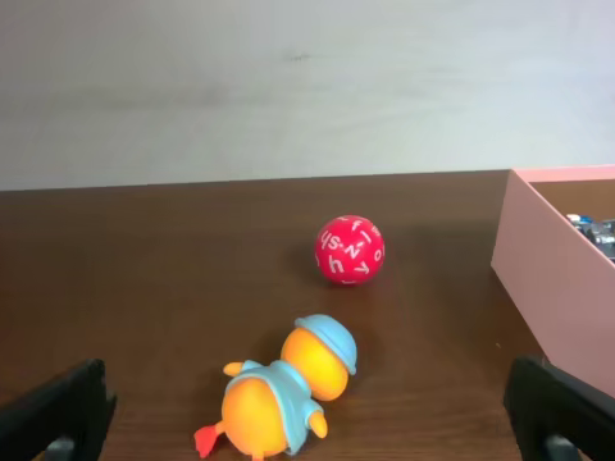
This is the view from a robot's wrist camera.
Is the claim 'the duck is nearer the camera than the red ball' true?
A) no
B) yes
B) yes
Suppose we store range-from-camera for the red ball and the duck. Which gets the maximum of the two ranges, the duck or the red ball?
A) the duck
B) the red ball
B) the red ball
